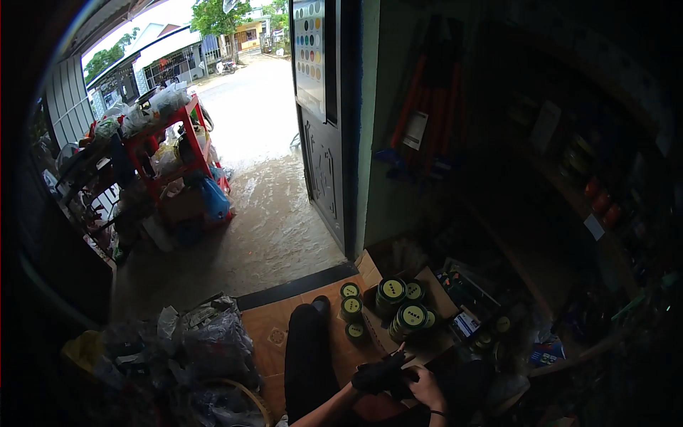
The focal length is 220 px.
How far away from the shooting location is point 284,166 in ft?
6.452

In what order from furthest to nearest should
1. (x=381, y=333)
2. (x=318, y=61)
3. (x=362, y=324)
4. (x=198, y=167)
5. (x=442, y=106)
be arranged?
(x=198, y=167) > (x=362, y=324) > (x=381, y=333) > (x=318, y=61) > (x=442, y=106)

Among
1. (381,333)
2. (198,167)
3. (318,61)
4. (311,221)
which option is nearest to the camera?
(318,61)

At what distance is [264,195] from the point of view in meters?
1.716

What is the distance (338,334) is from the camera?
0.983m

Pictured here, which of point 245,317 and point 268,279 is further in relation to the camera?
point 268,279

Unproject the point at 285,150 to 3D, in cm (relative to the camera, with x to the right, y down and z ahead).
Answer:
(-72.6, -72.6, 217.1)

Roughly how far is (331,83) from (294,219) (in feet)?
3.530

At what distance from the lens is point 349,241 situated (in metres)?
1.177

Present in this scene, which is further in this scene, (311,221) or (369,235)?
(311,221)

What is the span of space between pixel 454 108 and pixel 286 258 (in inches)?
48.04

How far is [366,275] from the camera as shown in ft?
3.472

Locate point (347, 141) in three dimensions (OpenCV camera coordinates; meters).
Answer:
(-0.022, -0.277, 0.744)

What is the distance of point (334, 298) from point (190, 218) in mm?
1171

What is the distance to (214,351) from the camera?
65.6cm

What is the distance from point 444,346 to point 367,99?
0.933 m

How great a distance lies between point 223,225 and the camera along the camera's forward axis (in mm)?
1387

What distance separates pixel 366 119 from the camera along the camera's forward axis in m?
0.608

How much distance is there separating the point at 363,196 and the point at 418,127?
1.231ft

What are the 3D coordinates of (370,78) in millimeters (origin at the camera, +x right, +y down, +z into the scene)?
(47, -382, 502)

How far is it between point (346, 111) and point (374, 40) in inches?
10.74

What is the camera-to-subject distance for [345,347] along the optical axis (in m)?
0.951

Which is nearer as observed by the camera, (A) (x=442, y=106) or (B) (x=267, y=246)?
(A) (x=442, y=106)
